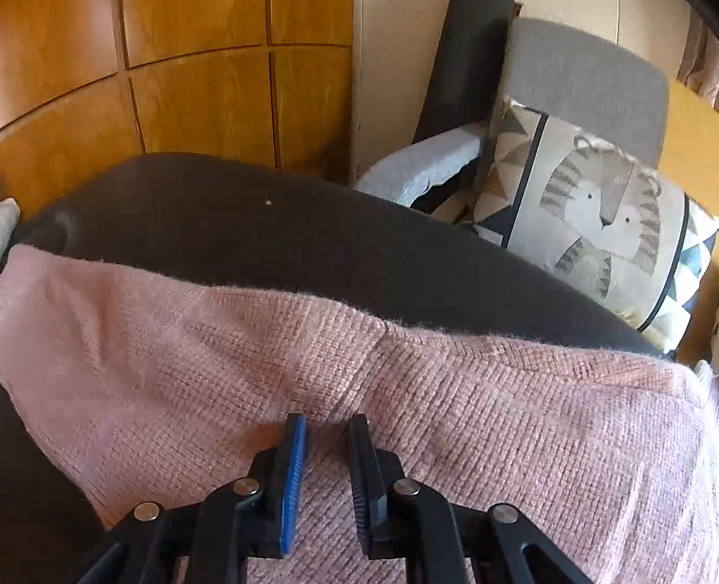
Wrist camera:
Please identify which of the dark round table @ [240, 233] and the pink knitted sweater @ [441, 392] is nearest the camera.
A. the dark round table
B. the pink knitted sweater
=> B
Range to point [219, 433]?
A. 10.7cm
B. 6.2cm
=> A
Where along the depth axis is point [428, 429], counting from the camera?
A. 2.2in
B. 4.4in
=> B
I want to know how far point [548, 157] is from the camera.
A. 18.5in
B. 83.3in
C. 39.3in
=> A
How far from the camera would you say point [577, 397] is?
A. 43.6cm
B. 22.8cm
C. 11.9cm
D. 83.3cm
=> C
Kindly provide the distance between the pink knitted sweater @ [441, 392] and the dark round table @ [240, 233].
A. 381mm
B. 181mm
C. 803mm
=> B
